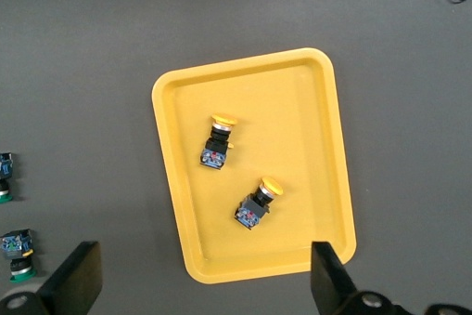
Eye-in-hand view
### Can I get the width of the yellow tray at column 280, row 94? (Unit: mm) Roughly is fine. Reply in plain English.
From the image, the width of the yellow tray at column 280, row 94 is estimated at 261 millimeters.

### depth from camera for the yellow tray at column 280, row 94
(Unit: mm) Roughly is fine. Reply in plain English.
The picture puts the yellow tray at column 280, row 94 at a depth of 540 millimeters.

